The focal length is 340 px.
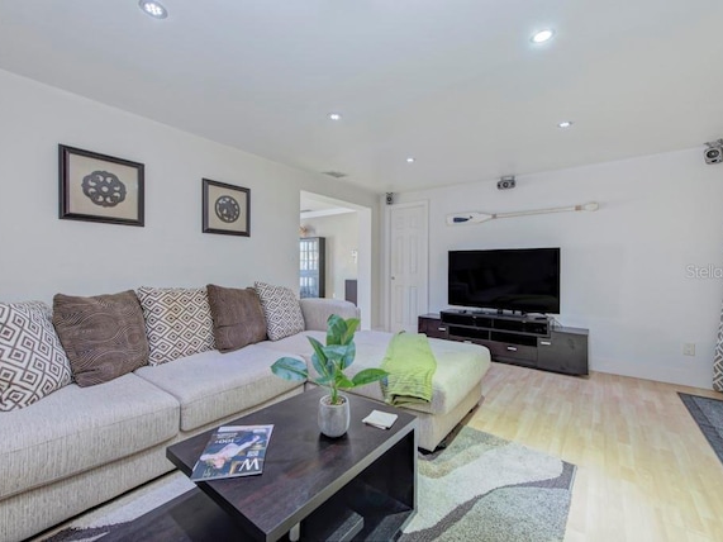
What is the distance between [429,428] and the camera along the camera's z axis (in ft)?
6.22

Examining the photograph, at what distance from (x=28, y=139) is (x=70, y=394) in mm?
1553

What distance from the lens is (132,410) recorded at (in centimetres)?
148

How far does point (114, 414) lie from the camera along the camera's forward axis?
4.69 feet

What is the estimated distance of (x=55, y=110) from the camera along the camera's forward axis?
208cm

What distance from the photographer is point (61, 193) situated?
2100 millimetres

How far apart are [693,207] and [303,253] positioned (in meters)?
6.21

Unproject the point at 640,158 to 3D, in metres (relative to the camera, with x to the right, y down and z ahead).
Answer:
(2.73, -1.10, 3.36)

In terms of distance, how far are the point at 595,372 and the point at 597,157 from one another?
2185 millimetres

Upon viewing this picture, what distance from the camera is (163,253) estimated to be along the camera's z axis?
2643 millimetres

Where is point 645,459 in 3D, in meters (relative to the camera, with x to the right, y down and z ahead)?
(1.60, 1.06, 1.93)

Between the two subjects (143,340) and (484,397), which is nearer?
(143,340)

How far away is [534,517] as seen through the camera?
4.79ft

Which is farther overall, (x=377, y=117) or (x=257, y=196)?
(x=257, y=196)

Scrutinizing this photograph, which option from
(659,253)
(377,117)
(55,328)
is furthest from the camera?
(659,253)

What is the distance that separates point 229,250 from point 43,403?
6.03ft

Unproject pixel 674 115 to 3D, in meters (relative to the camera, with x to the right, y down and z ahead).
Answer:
(2.24, -1.11, 2.46)

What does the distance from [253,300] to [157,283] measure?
0.74 meters

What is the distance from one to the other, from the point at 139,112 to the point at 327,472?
2.68 metres

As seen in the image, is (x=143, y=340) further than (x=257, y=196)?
No

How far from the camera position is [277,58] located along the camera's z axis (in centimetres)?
178

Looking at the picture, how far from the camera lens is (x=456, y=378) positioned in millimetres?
2012

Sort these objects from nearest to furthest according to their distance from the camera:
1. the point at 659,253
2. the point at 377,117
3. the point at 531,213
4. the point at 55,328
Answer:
the point at 55,328 < the point at 377,117 < the point at 659,253 < the point at 531,213
